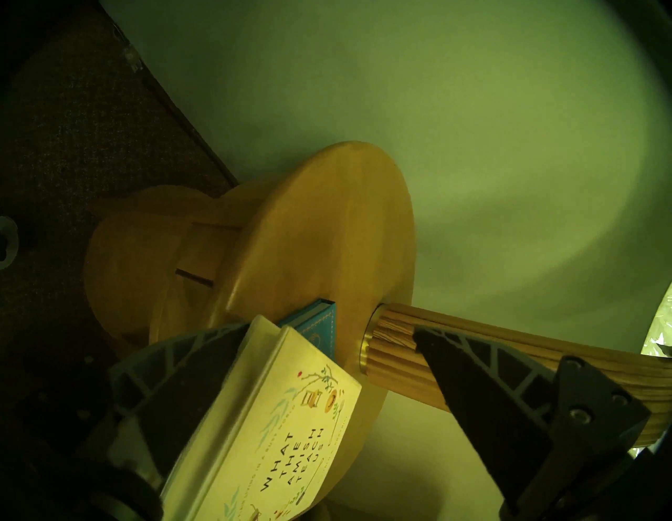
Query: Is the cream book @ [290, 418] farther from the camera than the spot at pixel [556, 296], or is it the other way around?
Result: The spot at pixel [556, 296].
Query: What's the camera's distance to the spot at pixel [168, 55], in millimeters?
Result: ~460 millimeters.
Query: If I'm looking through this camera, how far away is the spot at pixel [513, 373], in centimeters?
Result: ~7.0 centimeters.
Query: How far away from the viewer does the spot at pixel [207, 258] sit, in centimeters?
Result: ~20.5 centimeters.
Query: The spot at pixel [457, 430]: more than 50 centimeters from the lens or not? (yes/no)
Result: Yes.
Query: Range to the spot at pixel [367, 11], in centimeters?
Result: ~29.0 centimeters.
